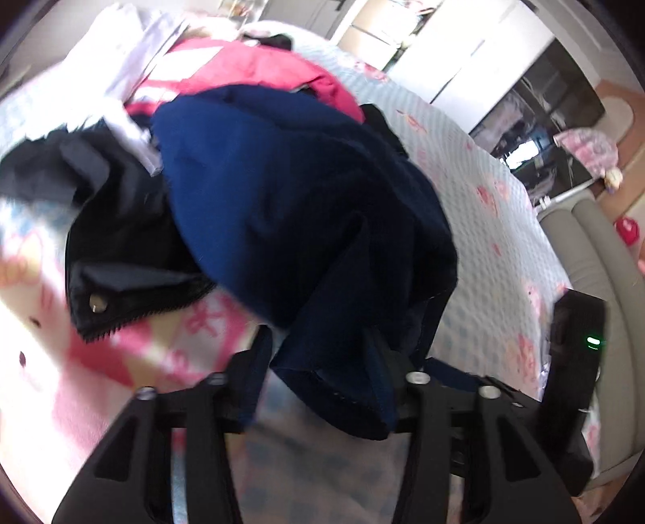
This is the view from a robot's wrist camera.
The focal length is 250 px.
Quick one: depth of the black garment at pixel 117,258? (in centimetres) No need to be exact.
Answer:
Depth: 10 cm.
Quick one: depth of the pink garment at pixel 258,76? (in centimetres) No need to be exact.
Answer:
I'd estimate 23 cm.
Which is at less depth: the navy garment at pixel 306,193 or the point at 487,212?
Answer:
The closer one is the navy garment at pixel 306,193.
